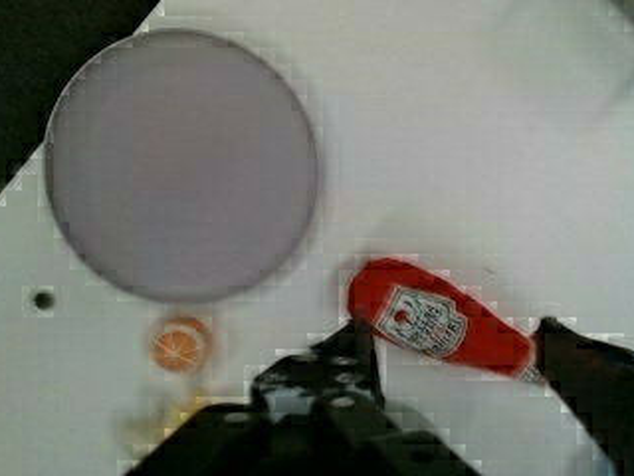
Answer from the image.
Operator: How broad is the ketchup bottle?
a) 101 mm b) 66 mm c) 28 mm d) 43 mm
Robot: b
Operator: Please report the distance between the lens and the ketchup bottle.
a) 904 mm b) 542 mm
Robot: b
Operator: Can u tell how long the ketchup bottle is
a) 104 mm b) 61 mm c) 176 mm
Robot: c
